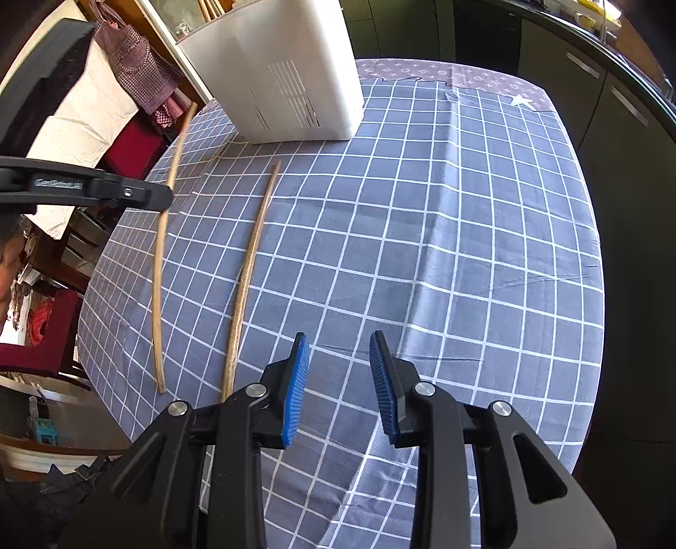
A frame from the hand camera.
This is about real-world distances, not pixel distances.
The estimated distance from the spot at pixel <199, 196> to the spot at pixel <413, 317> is 25 cm.
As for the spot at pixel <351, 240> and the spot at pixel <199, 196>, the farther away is the spot at pixel <199, 196>.
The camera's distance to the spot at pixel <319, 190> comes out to 21 cm.
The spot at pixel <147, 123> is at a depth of 95 cm.
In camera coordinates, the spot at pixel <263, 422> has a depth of 7 cm.
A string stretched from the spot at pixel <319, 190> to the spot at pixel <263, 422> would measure 18 cm.
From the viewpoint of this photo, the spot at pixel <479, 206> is 17 cm away.
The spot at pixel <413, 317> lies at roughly 15 cm from the camera.
